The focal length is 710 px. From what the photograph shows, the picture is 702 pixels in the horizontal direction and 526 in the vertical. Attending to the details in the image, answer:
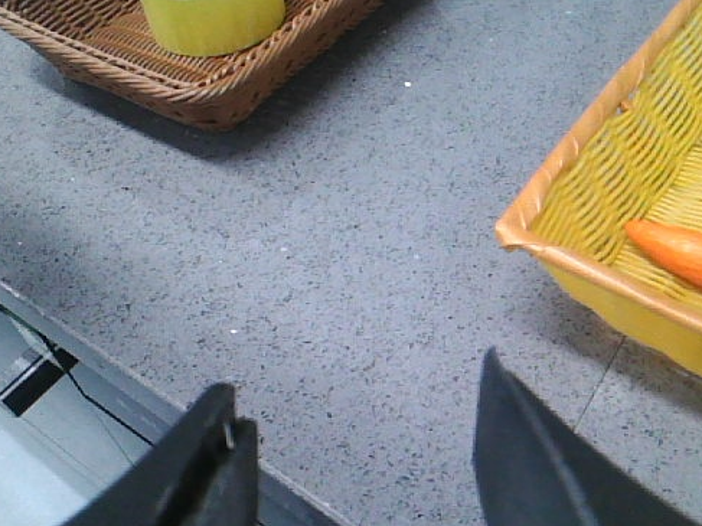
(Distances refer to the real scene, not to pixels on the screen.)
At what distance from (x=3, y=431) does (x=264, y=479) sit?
116.8 centimetres

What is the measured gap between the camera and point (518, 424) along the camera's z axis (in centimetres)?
9.4

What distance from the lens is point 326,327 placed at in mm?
390

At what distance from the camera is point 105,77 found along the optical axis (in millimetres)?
455

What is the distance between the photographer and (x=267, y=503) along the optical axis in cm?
38.7

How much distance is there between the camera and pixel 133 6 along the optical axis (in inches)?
23.98

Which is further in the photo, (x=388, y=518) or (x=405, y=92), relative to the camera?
(x=405, y=92)

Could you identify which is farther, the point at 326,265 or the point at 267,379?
the point at 326,265

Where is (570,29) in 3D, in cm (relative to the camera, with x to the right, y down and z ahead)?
(17.2, -18.3, 55.4)

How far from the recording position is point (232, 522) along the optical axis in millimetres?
99

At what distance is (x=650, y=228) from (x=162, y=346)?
0.267 m

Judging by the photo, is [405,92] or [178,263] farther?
[405,92]

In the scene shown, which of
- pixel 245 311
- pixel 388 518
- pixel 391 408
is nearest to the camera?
pixel 388 518

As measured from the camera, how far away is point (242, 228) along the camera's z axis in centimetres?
44.3

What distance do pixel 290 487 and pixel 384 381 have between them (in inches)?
2.76

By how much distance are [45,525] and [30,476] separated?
0.100 metres

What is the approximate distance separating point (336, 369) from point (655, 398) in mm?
156

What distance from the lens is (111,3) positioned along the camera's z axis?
598 mm

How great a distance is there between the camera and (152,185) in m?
0.476

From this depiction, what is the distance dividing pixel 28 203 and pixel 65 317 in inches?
4.30

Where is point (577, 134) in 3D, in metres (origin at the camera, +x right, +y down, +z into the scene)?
(0.117, -0.066, 0.365)

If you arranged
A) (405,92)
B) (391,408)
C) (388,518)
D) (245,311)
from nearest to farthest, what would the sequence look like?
(388,518) → (391,408) → (245,311) → (405,92)

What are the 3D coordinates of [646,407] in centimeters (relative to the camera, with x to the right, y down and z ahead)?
(14.1, 6.9, 34.6)
